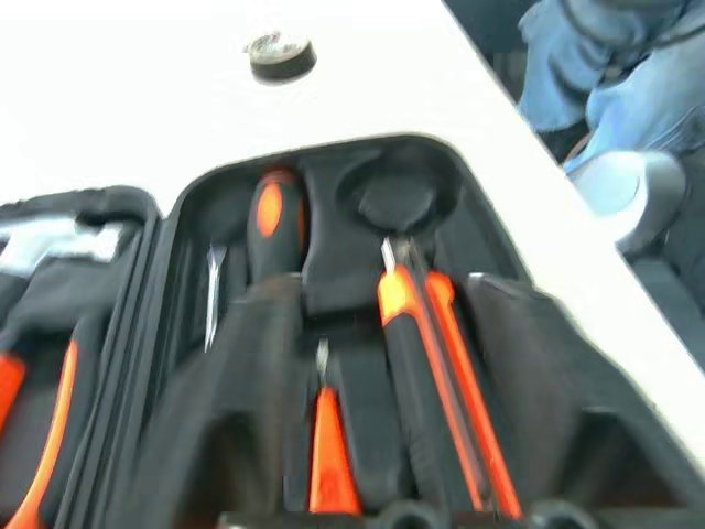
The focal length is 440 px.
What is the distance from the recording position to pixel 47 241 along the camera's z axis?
8.67 inches

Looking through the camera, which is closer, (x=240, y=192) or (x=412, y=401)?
(x=412, y=401)

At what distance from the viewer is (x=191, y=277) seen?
194 mm

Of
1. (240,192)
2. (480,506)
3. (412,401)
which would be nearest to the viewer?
(480,506)

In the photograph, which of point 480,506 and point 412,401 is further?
point 412,401

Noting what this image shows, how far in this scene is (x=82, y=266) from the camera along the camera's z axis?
0.206 m

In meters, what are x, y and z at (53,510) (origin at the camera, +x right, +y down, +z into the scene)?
(-0.094, 0.076, 0.135)

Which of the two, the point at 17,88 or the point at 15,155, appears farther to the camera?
the point at 17,88

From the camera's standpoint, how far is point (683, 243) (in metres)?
0.289

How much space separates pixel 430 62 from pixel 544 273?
0.196 meters

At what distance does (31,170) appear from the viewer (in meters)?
0.313

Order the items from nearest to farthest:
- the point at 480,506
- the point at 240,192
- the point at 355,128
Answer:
the point at 480,506, the point at 240,192, the point at 355,128

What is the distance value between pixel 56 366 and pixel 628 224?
0.362m

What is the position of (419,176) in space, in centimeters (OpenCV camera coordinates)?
(3.3, -4.5, 21.6)

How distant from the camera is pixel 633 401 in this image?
64 millimetres

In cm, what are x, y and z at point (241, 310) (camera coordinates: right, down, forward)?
(-2.0, 0.8, 7.9)

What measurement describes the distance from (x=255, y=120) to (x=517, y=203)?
0.188m

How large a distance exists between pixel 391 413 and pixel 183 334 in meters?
0.090

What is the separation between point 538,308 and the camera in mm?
77

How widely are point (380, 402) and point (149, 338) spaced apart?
0.092 meters

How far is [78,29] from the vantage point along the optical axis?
465 millimetres

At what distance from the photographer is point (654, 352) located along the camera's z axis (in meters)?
0.167
